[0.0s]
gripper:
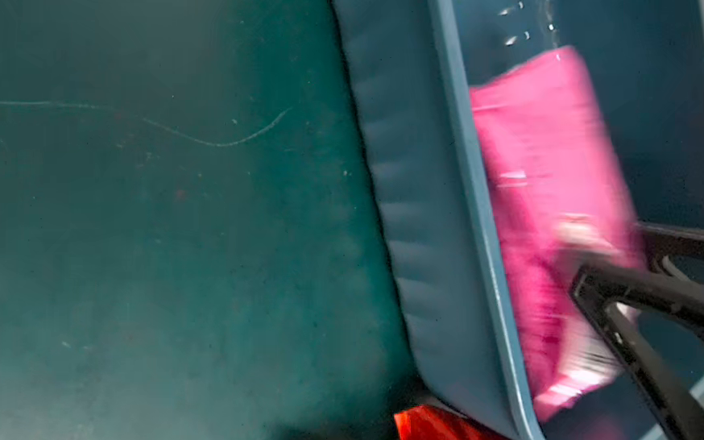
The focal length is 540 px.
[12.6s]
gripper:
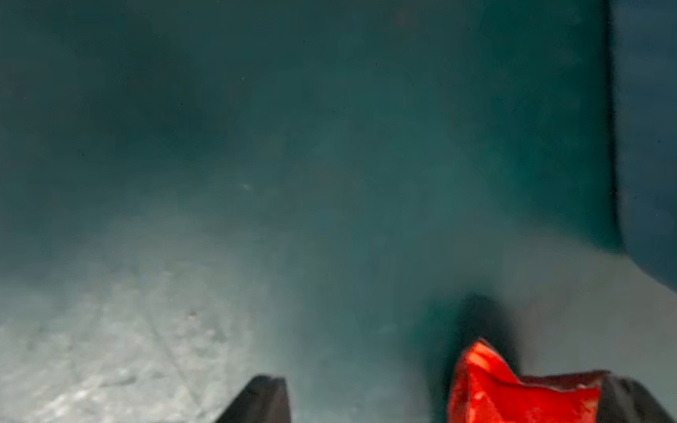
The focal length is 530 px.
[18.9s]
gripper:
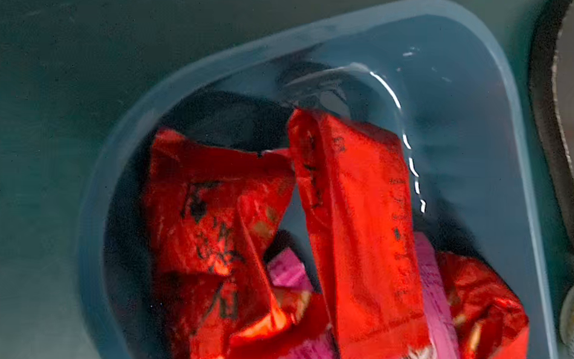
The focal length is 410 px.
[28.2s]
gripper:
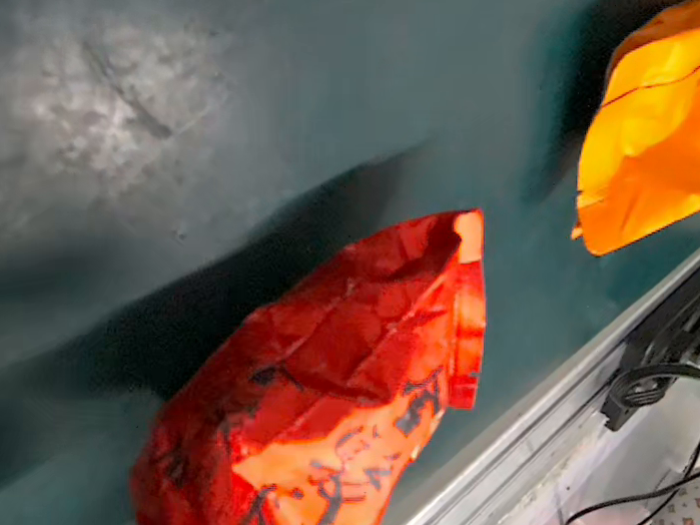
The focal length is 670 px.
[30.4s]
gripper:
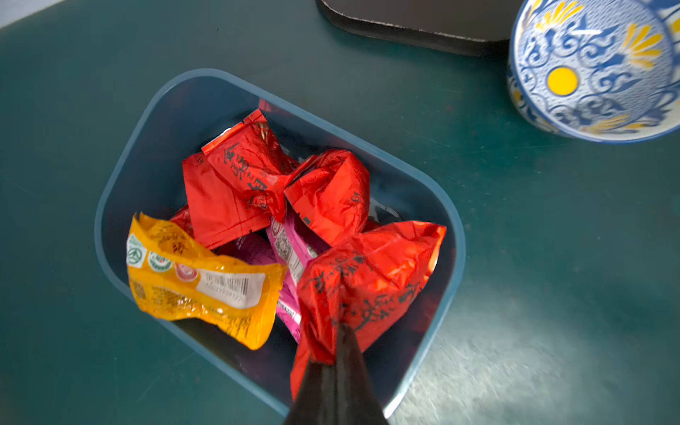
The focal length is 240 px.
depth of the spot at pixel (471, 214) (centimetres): 19.9
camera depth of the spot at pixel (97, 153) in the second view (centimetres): 13.0
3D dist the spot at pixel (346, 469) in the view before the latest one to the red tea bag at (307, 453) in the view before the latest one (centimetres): 0.9
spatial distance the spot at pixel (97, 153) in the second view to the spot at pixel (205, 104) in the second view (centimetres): 2.4
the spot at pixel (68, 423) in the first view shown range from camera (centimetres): 15.7
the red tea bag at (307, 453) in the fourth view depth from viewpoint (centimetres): 10.1
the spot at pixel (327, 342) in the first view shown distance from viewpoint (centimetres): 22.2
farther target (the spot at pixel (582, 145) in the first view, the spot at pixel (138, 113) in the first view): spot at pixel (582, 145) in the first view
